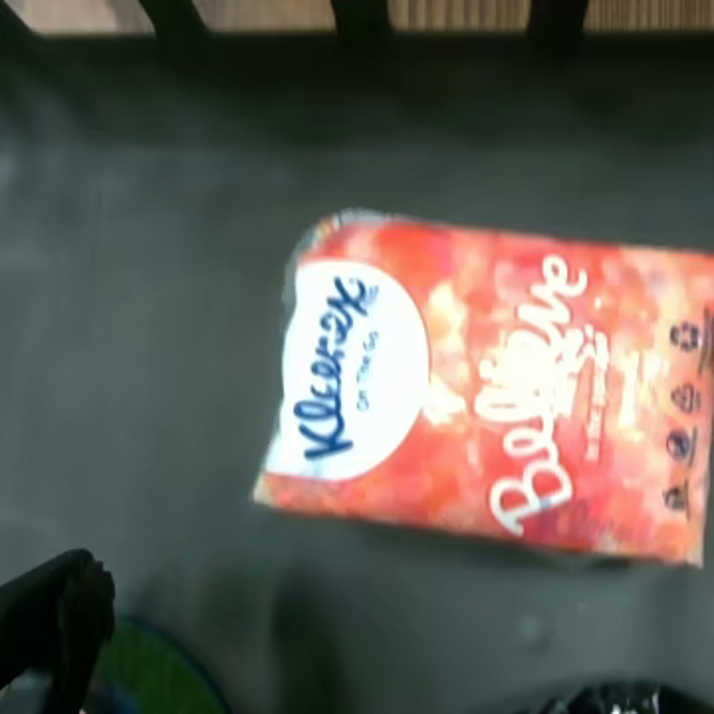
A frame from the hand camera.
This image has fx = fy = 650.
Say how far the tool tip is from the Kleenex tissue pack near x=500, y=405.
Approximately 3.0 centimeters.
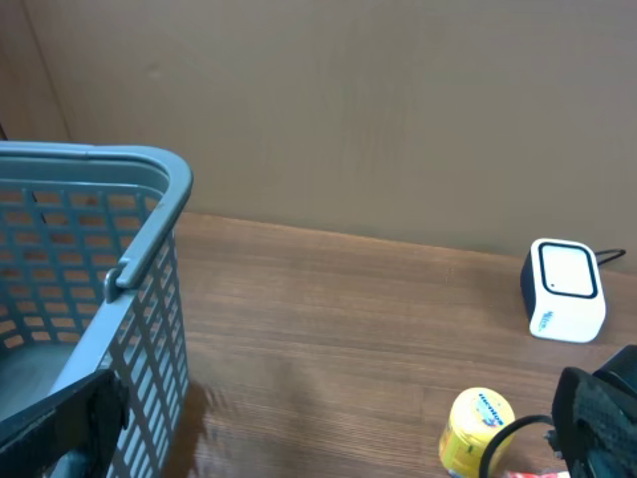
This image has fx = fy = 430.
Say how far the tool tip is from the yellow cylindrical tub near x=475, y=428.
Approximately 33.9 centimeters.
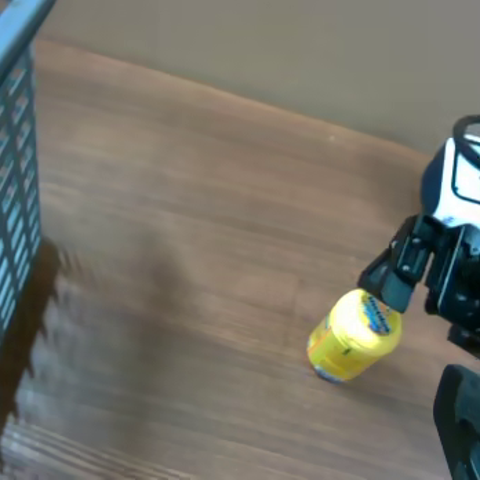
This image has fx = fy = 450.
Say how far the tool tip is from the bottle near x=355, y=334.
Approximately 29.4 centimeters.
